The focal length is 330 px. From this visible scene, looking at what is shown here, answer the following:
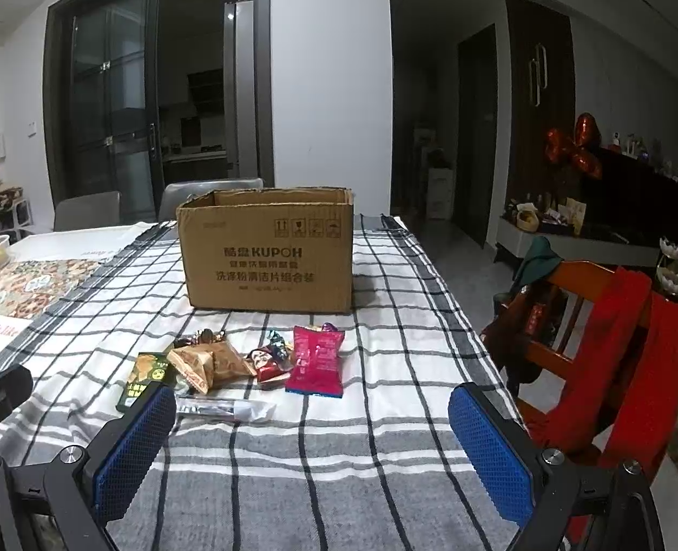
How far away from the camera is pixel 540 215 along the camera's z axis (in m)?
2.163

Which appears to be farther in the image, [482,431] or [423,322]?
[423,322]

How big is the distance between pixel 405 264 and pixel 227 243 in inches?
13.45

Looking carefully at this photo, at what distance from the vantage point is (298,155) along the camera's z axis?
1.576 meters

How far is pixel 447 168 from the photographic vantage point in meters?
3.576

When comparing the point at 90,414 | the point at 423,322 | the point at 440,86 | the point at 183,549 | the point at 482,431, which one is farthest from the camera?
the point at 440,86

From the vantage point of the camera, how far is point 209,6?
2.498m

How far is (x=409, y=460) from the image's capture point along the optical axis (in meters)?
0.243

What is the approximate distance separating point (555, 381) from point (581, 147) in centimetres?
197.4

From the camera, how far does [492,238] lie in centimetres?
268.9

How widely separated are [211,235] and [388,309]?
0.863 ft

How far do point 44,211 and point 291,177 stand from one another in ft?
5.806

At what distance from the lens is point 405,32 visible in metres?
3.077

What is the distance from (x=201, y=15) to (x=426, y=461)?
417.4 cm

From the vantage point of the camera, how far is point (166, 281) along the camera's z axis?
0.544 metres

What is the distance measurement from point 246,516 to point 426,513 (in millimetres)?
133

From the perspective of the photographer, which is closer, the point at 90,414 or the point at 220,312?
the point at 90,414

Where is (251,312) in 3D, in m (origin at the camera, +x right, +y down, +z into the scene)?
(-0.122, 0.051, 0.457)

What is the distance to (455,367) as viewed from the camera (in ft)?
1.165

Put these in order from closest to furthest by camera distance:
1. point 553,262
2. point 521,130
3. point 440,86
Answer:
point 553,262
point 521,130
point 440,86

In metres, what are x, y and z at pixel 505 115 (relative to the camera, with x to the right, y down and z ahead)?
(1.376, -1.300, 2.258)

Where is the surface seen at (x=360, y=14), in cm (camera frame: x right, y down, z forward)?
(13.6, -127.7, 126.9)

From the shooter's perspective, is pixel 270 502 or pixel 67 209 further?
pixel 67 209
